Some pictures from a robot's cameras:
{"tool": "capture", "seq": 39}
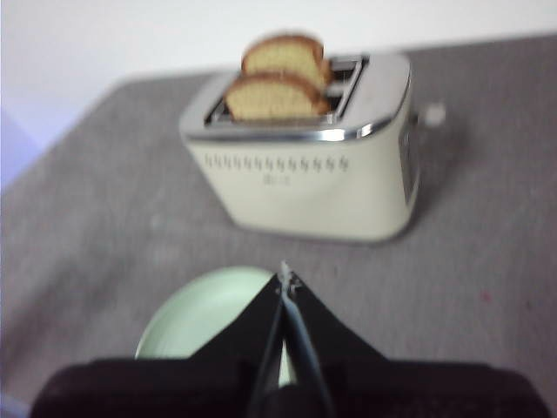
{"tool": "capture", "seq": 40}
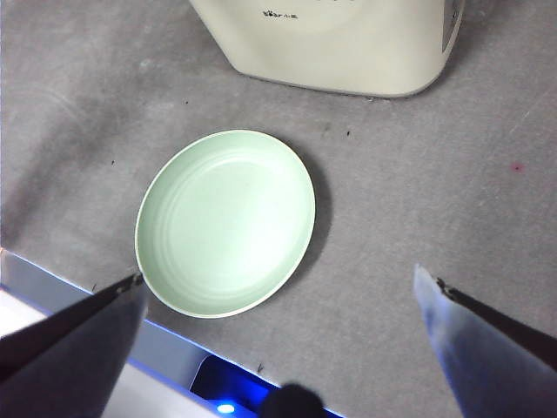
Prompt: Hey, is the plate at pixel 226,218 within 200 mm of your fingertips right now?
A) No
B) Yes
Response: A

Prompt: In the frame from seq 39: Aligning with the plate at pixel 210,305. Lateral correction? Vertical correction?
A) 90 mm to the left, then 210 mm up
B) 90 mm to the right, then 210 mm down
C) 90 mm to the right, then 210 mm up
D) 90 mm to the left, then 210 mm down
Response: D

